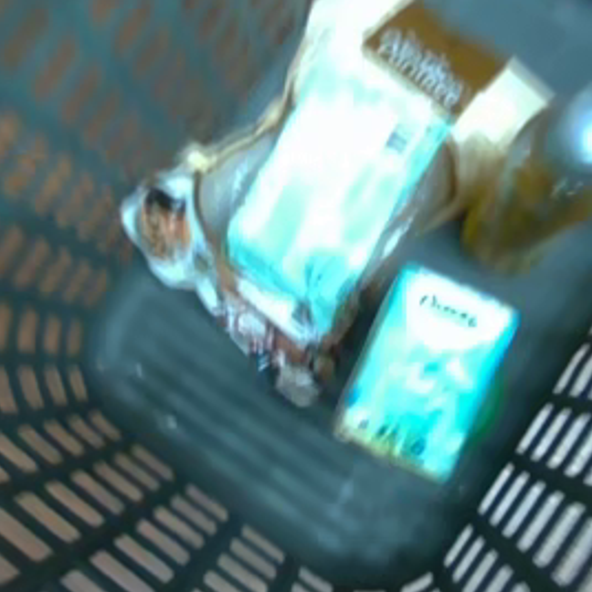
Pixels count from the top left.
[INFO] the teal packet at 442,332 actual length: 75mm
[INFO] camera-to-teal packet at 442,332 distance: 289mm
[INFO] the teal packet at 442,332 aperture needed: 52mm
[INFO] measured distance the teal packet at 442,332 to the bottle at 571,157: 84mm
